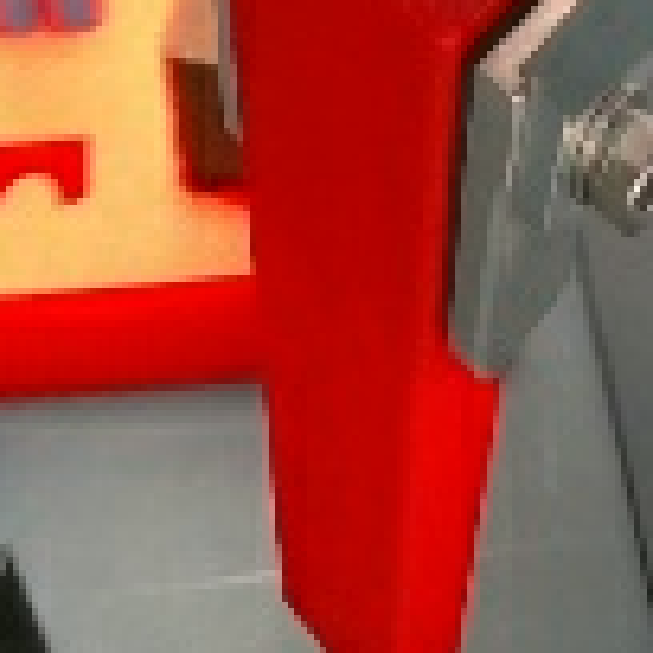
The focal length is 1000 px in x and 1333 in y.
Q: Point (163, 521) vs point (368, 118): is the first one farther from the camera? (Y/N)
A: Y
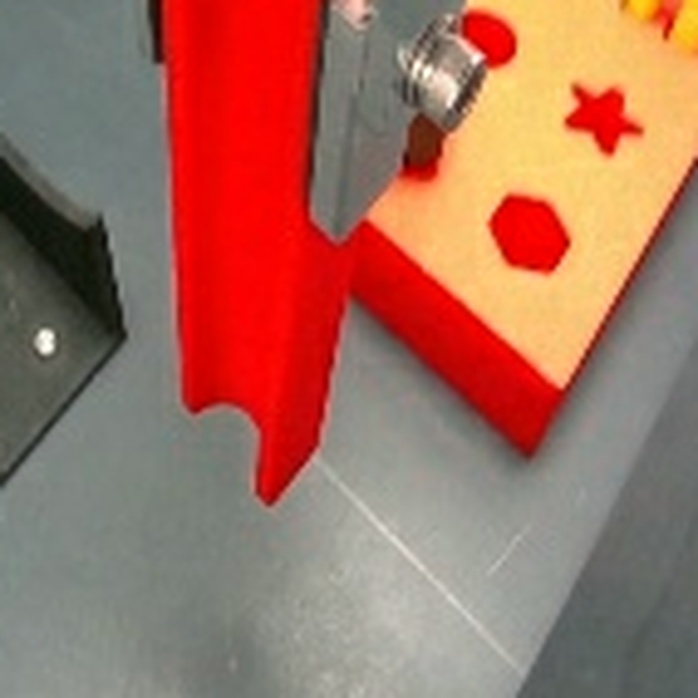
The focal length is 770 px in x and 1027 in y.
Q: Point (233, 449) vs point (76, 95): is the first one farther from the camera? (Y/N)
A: N
